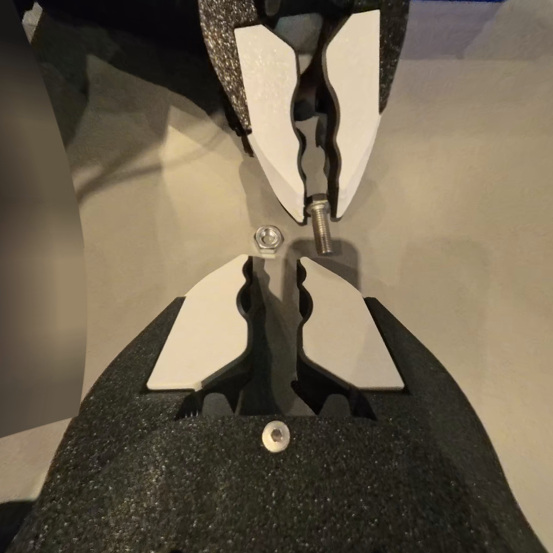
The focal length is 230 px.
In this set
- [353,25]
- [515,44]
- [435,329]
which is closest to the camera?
[353,25]

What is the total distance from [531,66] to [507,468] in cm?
32.2

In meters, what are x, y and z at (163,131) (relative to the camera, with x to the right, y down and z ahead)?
(-0.087, -0.112, 0.179)

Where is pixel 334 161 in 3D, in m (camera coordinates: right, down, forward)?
(0.033, -0.066, 0.133)

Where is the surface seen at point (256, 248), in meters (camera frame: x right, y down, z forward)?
(-0.013, -0.018, 0.155)

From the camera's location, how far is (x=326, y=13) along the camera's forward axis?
4.46 inches

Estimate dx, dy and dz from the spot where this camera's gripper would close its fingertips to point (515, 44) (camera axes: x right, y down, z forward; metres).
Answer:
(0.224, -0.207, 0.075)

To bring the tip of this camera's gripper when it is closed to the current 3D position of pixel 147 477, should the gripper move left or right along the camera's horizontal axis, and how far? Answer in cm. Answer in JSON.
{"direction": "left", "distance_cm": 2.4}

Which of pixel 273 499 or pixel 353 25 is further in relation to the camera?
pixel 353 25

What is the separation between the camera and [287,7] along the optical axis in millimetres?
109

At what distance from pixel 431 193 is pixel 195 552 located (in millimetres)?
212

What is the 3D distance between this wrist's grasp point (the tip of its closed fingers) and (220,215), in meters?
0.054

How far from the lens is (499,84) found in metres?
0.203

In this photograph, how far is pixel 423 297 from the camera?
0.149 meters

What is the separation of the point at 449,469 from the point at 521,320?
0.157 m

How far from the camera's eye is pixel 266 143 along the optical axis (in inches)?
4.78

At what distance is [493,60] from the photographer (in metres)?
0.211

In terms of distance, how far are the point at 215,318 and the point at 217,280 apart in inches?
0.98

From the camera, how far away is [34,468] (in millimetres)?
118

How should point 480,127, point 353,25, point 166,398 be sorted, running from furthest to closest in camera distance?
point 480,127
point 353,25
point 166,398

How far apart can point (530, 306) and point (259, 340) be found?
175mm

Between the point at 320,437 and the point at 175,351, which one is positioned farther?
the point at 175,351

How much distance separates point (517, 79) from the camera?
0.205 metres

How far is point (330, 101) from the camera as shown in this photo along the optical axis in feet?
0.396

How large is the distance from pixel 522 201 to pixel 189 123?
0.258 m

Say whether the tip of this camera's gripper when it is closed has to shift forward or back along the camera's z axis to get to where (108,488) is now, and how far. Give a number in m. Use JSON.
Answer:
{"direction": "back", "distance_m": 0.101}

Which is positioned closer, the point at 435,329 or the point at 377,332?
the point at 377,332
